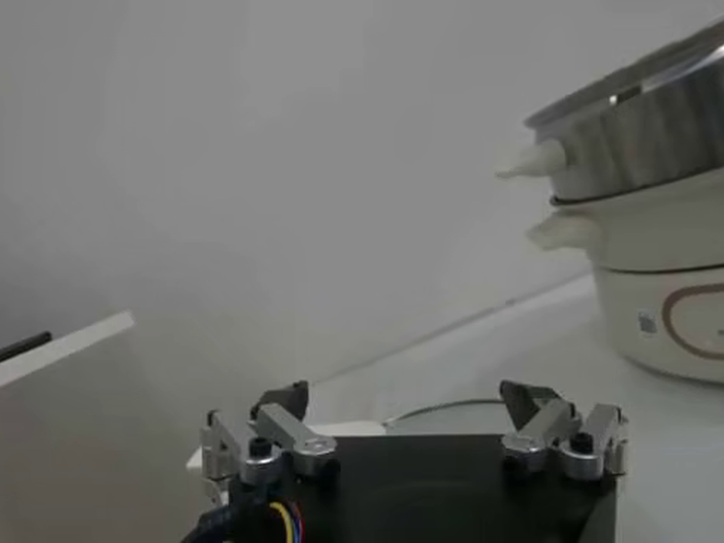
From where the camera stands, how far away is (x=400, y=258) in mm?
701

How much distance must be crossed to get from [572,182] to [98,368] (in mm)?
741

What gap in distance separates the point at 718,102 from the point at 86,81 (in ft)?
2.485

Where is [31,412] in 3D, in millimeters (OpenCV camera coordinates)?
(-535, 228, 794)

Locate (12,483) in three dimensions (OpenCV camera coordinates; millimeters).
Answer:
(-586, 355, 821)

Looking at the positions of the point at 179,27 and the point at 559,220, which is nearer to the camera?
the point at 559,220

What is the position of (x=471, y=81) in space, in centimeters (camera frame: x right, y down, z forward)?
(14.8, -25.5, 65.6)

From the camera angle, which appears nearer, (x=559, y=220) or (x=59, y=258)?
(x=559, y=220)

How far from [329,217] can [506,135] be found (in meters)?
0.270

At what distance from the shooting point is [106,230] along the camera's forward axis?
73.4 centimetres

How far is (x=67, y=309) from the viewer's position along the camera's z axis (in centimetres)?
76.0

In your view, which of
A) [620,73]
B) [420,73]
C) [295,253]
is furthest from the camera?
[295,253]

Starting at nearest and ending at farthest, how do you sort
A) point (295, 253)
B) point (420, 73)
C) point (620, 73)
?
point (620, 73) → point (420, 73) → point (295, 253)

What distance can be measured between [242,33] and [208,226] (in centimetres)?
27.1

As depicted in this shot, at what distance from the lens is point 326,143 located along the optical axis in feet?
2.251

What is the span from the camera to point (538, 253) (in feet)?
2.236

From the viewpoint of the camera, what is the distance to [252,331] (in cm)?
73.9

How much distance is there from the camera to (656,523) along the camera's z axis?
0.230 meters

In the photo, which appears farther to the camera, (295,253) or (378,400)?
(295,253)

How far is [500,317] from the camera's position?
2.129 feet

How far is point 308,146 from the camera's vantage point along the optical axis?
0.688 meters

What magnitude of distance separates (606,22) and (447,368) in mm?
494

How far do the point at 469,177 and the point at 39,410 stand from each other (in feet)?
2.523
